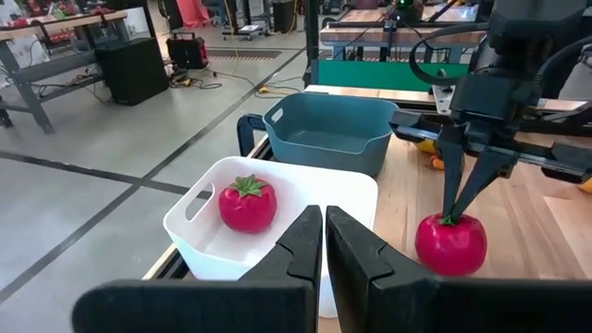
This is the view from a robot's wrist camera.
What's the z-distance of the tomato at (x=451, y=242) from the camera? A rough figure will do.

0.3 metres.

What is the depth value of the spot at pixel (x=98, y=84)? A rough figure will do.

3.6 metres.

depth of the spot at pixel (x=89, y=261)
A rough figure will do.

1.5 metres.

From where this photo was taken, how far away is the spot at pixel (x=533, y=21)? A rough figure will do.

0.2 metres.

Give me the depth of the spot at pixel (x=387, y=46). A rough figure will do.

1.5 metres.

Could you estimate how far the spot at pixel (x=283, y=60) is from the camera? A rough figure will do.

4.4 metres.

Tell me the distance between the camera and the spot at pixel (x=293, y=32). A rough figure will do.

5.8 metres.

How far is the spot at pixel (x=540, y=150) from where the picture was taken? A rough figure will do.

0.3 metres.

